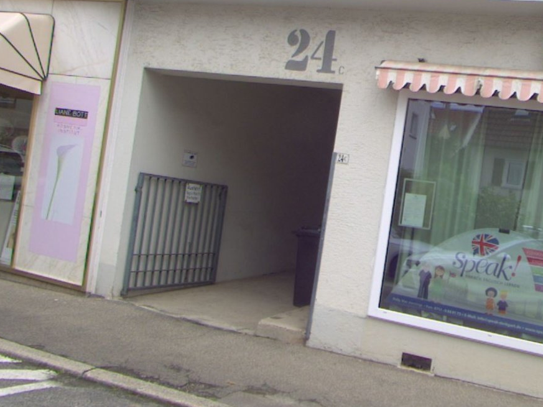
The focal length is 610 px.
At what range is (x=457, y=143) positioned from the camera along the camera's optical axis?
18.8ft

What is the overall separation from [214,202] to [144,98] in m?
1.97

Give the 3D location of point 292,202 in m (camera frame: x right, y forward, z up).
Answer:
(0.38, 10.93, 0.01)

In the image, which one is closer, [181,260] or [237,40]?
[237,40]

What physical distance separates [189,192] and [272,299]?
5.84ft

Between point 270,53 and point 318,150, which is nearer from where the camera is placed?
point 270,53

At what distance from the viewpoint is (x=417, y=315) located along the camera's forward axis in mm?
5898

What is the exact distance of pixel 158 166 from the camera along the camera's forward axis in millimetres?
7866

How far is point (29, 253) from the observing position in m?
8.07

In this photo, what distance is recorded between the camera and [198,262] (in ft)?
28.8

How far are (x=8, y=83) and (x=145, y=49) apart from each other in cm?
157

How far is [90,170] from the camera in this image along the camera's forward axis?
7.66 m

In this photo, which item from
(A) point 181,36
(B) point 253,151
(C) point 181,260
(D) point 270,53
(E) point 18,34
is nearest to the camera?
(D) point 270,53

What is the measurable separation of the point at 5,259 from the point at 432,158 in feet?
20.0

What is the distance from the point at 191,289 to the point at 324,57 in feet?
12.4

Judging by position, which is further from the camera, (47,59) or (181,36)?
(47,59)

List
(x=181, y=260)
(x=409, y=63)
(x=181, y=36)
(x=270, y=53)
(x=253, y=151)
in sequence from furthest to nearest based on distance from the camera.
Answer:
(x=253, y=151) → (x=181, y=260) → (x=181, y=36) → (x=270, y=53) → (x=409, y=63)

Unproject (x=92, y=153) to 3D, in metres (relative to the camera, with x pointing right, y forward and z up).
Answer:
(-2.02, 7.66, 0.56)

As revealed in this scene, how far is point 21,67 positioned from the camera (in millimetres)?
7752

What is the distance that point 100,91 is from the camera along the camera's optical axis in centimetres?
763

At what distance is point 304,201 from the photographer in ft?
37.0

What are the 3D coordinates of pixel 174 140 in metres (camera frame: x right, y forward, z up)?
(-1.18, 8.08, 0.76)

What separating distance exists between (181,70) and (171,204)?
171cm
